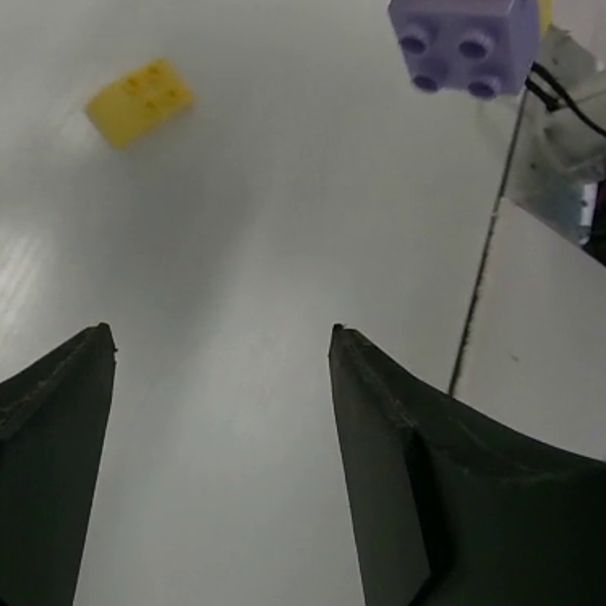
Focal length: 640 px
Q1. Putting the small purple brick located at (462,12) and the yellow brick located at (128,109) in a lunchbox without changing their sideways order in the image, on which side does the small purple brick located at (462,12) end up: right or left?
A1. right

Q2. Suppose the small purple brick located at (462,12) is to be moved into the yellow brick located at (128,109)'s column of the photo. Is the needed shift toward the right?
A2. no

